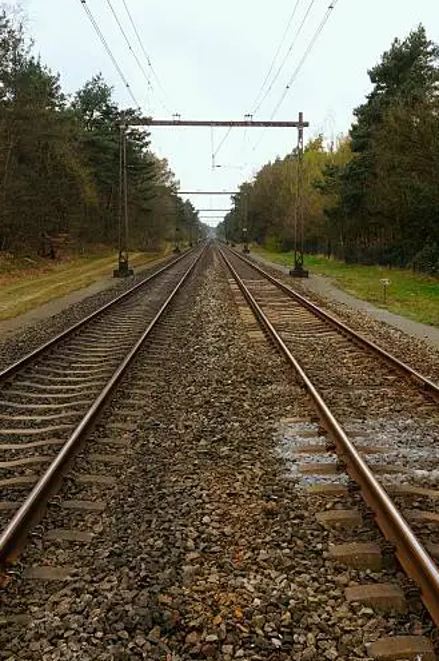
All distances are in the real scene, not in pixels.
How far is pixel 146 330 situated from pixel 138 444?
7486mm

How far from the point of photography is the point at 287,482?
5745 mm

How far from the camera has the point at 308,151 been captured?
3085 inches

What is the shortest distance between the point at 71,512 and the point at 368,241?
44242 mm

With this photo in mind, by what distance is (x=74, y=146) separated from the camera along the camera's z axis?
48.0m

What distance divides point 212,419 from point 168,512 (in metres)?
2.61

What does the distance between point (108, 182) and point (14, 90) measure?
2179 centimetres

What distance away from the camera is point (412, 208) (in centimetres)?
3276

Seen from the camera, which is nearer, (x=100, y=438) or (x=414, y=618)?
(x=414, y=618)

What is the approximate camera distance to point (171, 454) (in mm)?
6483

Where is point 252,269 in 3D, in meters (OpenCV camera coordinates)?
(2.05, -3.76, 41.22)

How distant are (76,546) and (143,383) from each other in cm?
491

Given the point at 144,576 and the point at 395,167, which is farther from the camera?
the point at 395,167

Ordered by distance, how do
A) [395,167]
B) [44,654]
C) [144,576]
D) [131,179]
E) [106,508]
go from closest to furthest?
[44,654] → [144,576] → [106,508] → [395,167] → [131,179]

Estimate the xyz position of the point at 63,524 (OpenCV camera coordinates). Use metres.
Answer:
(-1.14, 1.42, 4.93)

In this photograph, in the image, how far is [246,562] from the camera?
14.3 ft

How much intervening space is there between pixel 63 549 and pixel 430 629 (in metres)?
2.39

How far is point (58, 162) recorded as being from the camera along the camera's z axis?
42884 mm

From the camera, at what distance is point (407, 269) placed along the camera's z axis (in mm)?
36209

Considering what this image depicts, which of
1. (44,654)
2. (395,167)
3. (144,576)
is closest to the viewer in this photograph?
(44,654)

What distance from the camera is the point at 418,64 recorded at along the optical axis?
130ft

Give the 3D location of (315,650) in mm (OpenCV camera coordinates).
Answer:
(489, 1629, 3429)
